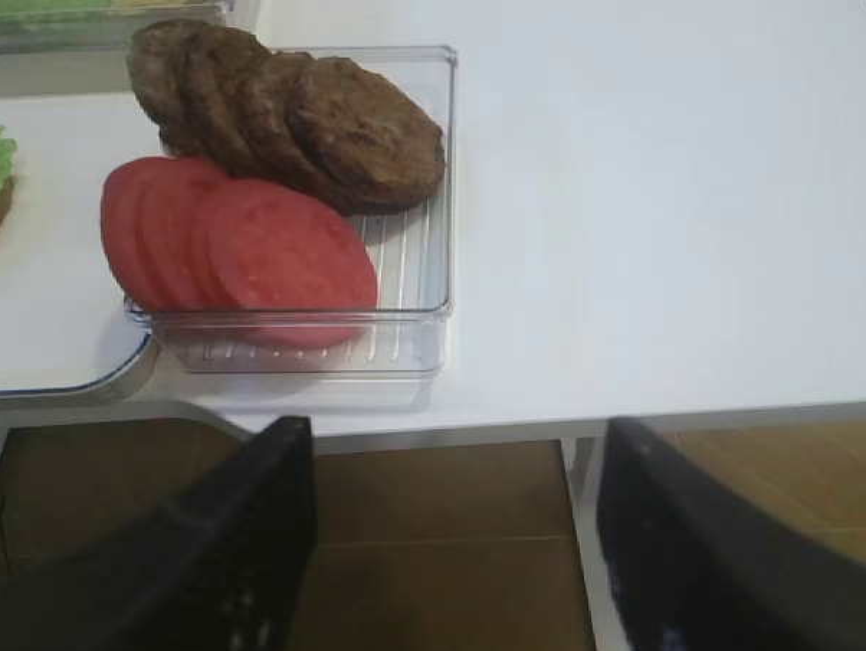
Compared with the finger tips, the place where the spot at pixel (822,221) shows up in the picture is higher.
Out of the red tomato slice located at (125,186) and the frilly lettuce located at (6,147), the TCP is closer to the red tomato slice.
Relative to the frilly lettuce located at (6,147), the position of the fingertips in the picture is lower.
